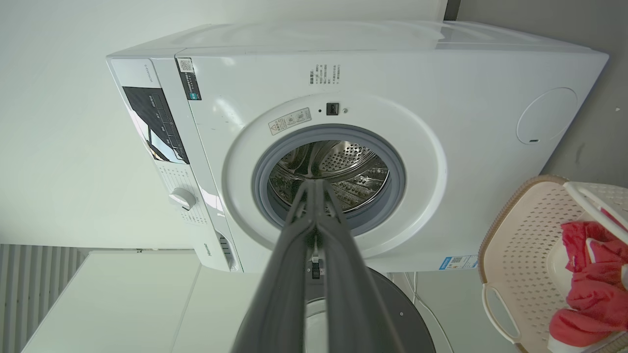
Prompt: Of the spot at [67, 337] and the spot at [72, 261], which sits deeper in the scene?
Response: The spot at [72, 261]

Prompt: Which of the spot at [131, 300] and the spot at [347, 102] is at the front, depth-wise?
Response: The spot at [347, 102]

Prompt: Estimate depth: the spot at [325, 112]. [m]
Response: Around 0.434m

Prompt: What's the distance from my viewpoint to the spot at [254, 133] in m?
Response: Around 0.454m

Prompt: what depth is the spot at [467, 154] at
[m]
Response: Around 0.468m

